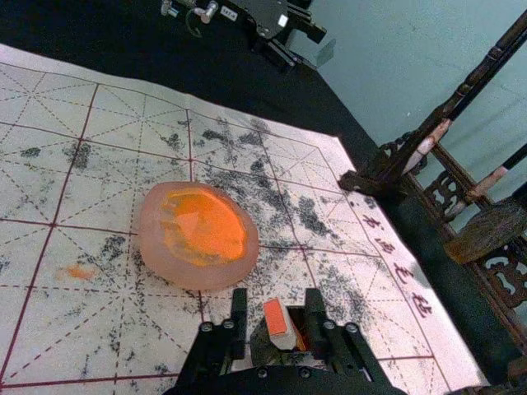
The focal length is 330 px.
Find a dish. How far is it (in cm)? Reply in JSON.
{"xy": [156, 267], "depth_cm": 21.6}
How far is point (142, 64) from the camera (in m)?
0.435
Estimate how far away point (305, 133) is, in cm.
49.3
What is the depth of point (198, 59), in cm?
52.9
